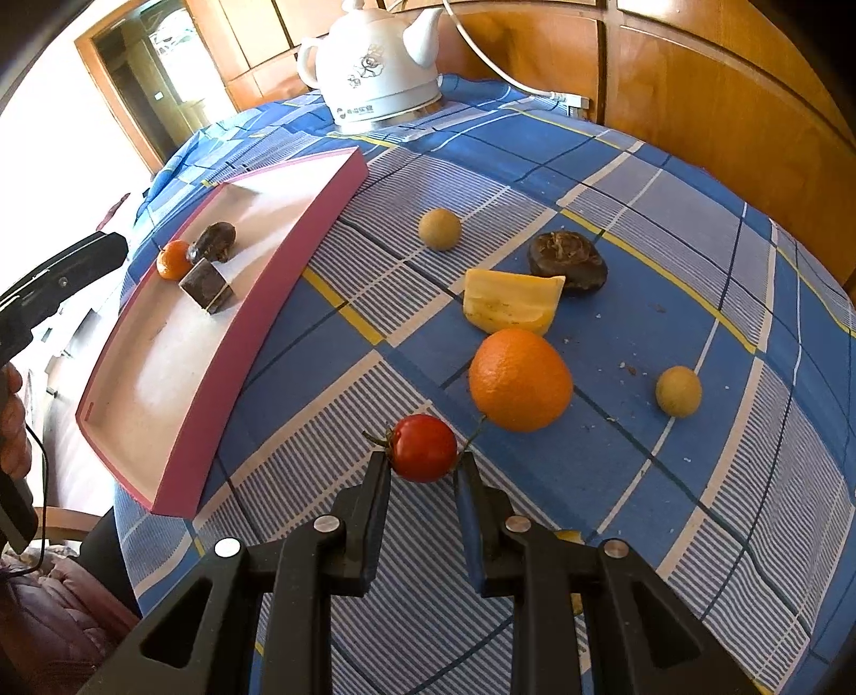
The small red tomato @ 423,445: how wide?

2.3 centimeters.

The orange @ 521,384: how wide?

4.0 centimeters.

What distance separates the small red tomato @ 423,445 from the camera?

11.4 centimeters.

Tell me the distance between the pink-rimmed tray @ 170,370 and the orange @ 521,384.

23.4 centimeters.

